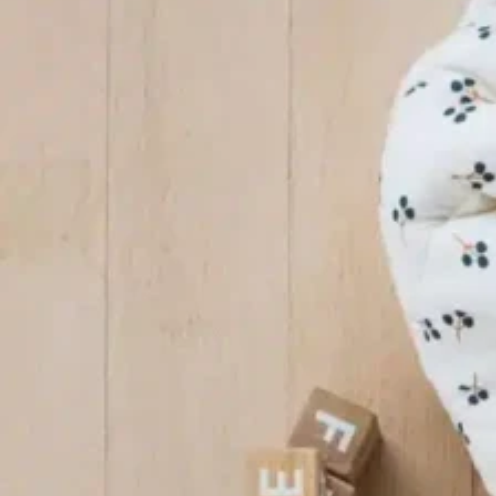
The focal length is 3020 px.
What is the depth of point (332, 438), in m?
1.360
